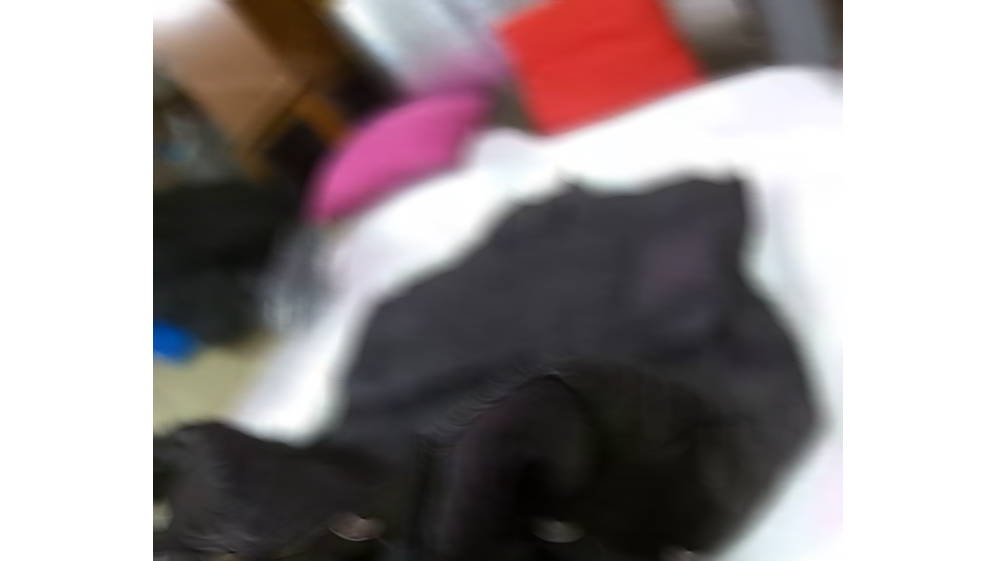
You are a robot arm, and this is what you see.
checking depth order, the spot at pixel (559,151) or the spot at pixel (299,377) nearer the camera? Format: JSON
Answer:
{"estimate": "spot at pixel (299,377)"}
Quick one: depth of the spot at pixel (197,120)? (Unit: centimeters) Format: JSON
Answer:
{"estimate_cm": 355.2}
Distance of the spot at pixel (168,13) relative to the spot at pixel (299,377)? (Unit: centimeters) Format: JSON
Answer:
{"estimate_cm": 123.7}
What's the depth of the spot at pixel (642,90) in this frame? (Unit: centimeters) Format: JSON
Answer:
{"estimate_cm": 75.0}
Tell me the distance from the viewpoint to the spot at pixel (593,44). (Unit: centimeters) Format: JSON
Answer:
{"estimate_cm": 80.3}
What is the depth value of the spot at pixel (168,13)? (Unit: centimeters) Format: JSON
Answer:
{"estimate_cm": 85.5}
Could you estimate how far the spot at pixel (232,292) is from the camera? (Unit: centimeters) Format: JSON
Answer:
{"estimate_cm": 81.3}
